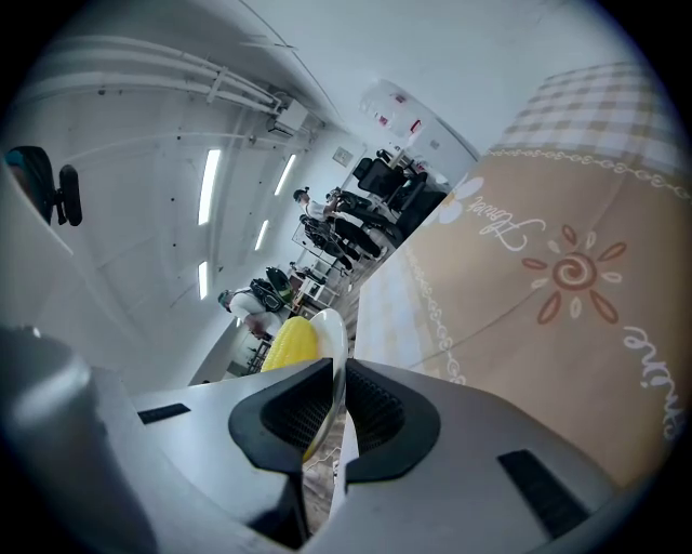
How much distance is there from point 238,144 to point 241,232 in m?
2.449

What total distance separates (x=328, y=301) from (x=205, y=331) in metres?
3.428

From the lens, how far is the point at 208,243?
3.140 m

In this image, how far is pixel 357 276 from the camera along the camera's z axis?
10.456 feet

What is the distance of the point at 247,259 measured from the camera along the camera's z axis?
4672 mm

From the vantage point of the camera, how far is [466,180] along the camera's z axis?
0.284m

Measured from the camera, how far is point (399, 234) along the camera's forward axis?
1171 millimetres

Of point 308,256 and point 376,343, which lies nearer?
point 376,343

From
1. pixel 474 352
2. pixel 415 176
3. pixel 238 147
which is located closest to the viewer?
pixel 474 352

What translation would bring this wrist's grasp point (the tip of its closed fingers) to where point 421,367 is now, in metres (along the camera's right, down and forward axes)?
(0.106, 0.062, 0.073)

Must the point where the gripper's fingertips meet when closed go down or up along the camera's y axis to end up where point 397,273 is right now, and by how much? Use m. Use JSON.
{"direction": "up", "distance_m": 0.061}

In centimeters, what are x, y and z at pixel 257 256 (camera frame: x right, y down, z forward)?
(-276.4, -63.6, 488.6)

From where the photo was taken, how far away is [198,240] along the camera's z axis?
9.169 ft

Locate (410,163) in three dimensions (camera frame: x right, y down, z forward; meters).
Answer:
(0.812, -1.369, 1.660)

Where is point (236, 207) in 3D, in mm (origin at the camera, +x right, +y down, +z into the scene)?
(-2619, -1700, 3381)

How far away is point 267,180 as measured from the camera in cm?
381.3

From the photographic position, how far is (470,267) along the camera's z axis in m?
0.191

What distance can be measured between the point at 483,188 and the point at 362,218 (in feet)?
3.389

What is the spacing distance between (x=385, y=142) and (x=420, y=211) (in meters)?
2.243

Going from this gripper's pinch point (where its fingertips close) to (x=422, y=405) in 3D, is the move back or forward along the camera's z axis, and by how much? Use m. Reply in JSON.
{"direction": "back", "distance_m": 0.056}

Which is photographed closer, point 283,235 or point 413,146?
point 413,146

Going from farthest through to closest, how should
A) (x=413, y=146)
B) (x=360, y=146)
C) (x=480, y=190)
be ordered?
(x=360, y=146), (x=413, y=146), (x=480, y=190)

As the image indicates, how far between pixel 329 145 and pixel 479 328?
5.372 metres

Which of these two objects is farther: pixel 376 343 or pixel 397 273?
pixel 397 273

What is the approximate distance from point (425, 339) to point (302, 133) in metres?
5.043

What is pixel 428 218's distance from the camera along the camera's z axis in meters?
0.366

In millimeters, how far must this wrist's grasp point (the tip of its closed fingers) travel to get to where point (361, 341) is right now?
259
